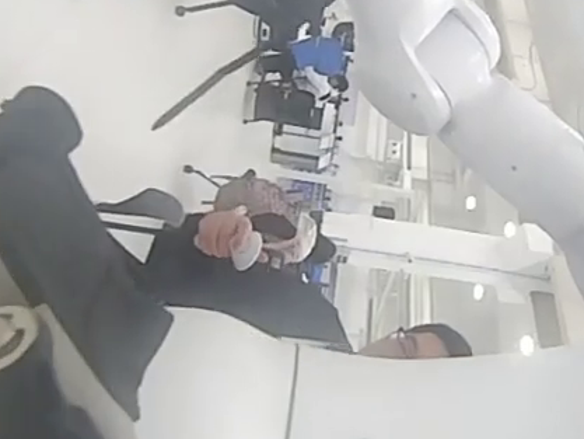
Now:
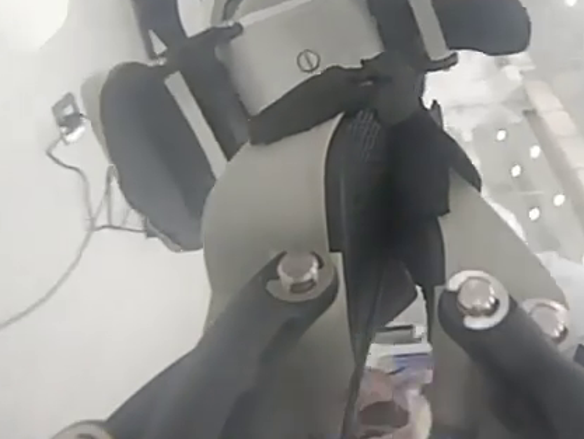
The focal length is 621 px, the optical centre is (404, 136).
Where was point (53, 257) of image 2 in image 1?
out of view
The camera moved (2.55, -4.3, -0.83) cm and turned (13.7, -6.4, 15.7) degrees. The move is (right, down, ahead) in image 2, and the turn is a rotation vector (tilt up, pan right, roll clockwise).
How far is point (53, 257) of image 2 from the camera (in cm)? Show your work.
In image 1: out of view, so can't triangulate
Depth by eye ≈ 160.0 cm
